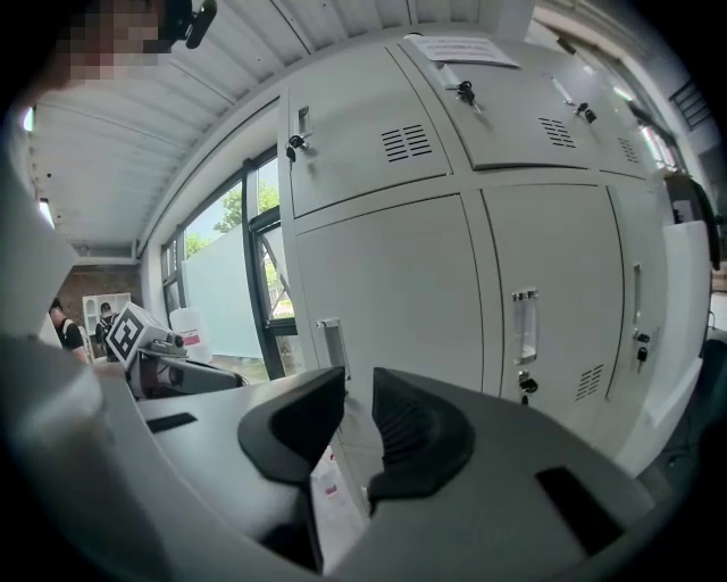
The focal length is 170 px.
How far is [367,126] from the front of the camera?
0.227 metres

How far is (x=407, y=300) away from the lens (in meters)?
0.232

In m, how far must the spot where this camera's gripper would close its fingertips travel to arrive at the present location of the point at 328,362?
0.189

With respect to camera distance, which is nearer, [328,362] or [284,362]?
[328,362]

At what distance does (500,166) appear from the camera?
176mm

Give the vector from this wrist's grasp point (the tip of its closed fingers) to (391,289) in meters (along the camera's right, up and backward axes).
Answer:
(0.049, 0.049, -0.131)

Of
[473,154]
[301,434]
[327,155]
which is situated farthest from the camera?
[327,155]

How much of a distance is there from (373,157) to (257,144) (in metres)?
1.581

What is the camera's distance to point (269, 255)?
1.314 m

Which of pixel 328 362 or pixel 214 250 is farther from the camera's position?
pixel 214 250

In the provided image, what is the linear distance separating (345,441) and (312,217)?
43.5 centimetres

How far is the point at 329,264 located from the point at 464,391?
0.234 m

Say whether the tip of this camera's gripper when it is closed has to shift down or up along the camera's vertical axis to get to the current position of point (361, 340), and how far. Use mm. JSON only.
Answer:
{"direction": "down", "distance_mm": 30}

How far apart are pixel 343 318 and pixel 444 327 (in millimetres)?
149

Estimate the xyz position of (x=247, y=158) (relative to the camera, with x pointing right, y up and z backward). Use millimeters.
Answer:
(-1042, 1163, -1174)

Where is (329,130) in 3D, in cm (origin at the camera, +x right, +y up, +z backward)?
(-5.8, 28.5, -24.7)

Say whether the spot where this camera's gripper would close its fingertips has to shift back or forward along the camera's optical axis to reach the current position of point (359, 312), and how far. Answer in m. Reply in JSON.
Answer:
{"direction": "forward", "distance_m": 0.147}

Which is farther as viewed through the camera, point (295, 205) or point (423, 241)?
point (295, 205)

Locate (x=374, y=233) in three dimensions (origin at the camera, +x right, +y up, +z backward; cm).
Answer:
(1.8, 7.6, -23.9)

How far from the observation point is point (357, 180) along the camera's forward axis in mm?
240

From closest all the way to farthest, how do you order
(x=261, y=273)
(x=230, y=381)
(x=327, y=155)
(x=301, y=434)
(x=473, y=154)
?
(x=301, y=434) → (x=230, y=381) → (x=473, y=154) → (x=327, y=155) → (x=261, y=273)

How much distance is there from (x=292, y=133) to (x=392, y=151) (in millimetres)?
225

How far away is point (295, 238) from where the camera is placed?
0.911ft

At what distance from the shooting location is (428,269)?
22.1cm

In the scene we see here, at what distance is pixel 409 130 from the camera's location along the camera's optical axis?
0.209m

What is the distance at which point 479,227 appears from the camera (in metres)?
0.196

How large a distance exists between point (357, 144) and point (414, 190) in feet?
0.419
